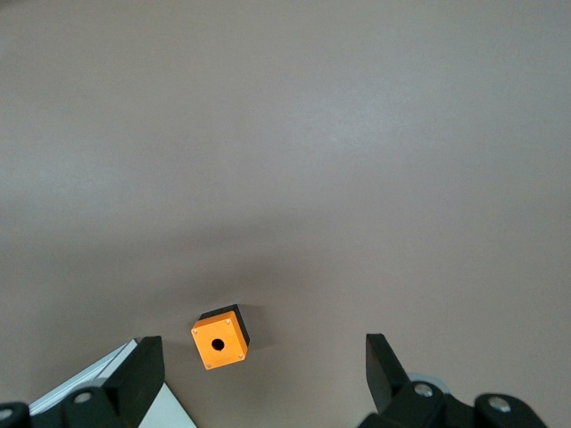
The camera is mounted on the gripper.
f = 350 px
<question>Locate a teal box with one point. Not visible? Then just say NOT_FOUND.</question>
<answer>NOT_FOUND</answer>
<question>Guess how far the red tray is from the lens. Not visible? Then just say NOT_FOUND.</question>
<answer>NOT_FOUND</answer>
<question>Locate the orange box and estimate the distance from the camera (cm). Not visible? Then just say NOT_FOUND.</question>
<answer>218,341, 60.0 centimeters</answer>
